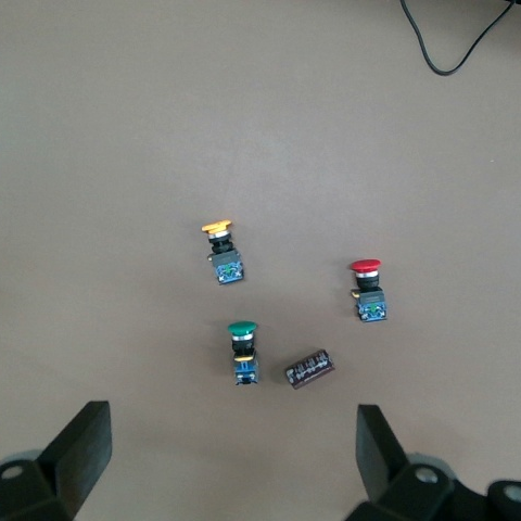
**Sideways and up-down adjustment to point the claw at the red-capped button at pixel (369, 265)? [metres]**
right by 0.149 m, up by 0.012 m

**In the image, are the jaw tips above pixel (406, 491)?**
yes

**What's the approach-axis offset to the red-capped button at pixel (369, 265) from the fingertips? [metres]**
0.381 m

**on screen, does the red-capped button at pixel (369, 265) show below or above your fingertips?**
above

